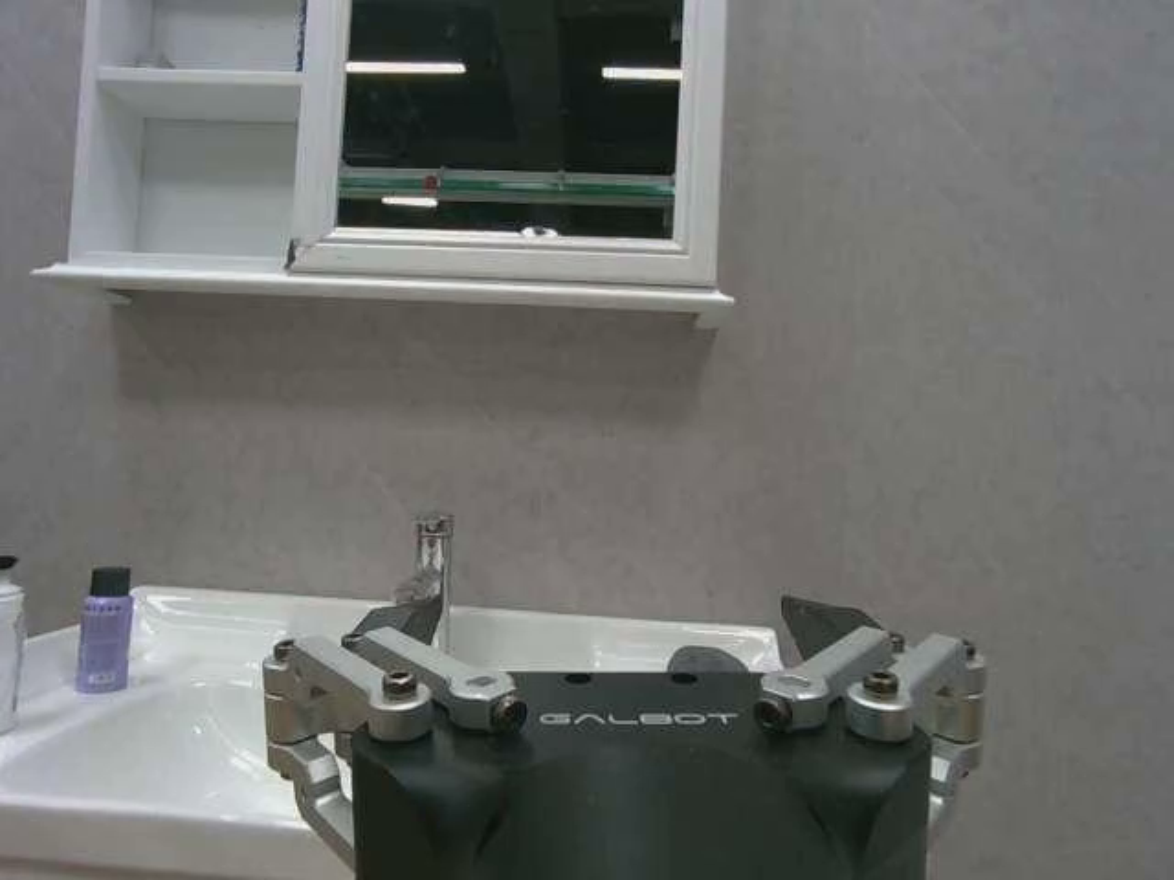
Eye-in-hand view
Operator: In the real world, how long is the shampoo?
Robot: ~12.3 cm
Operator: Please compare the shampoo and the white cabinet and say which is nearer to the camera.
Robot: the shampoo
